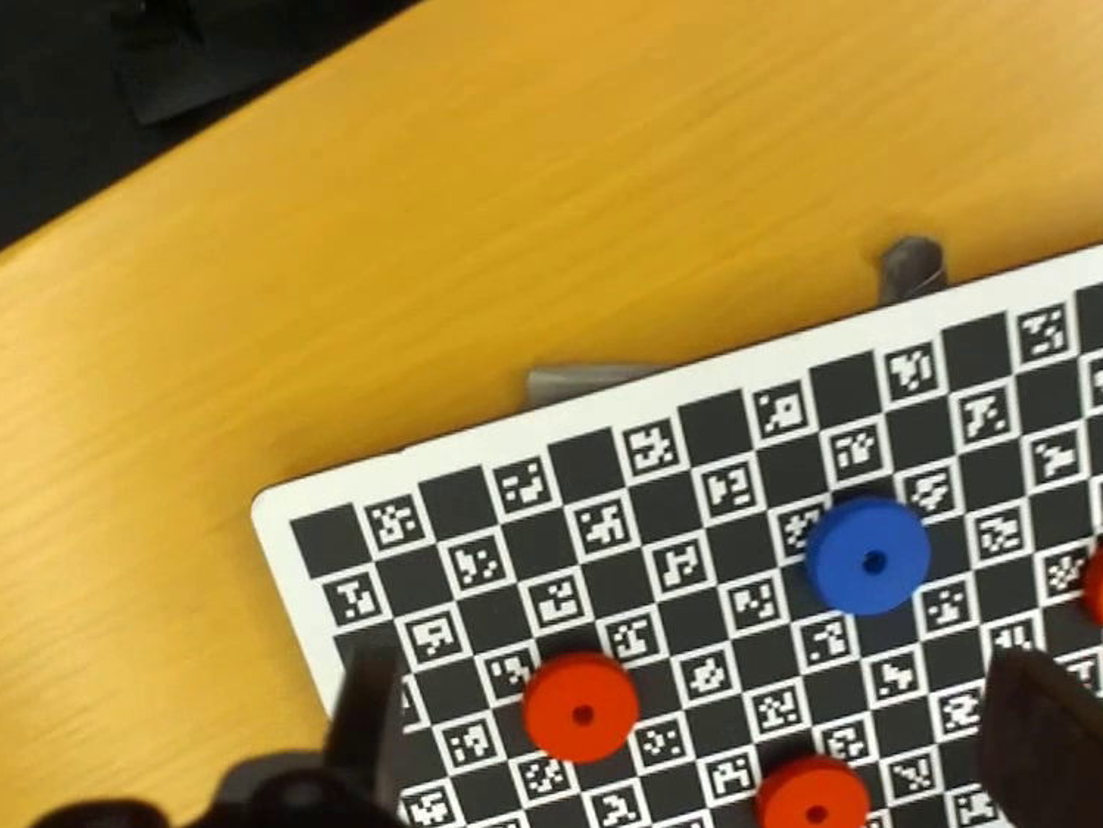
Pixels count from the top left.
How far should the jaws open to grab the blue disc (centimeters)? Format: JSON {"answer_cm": 3.8}
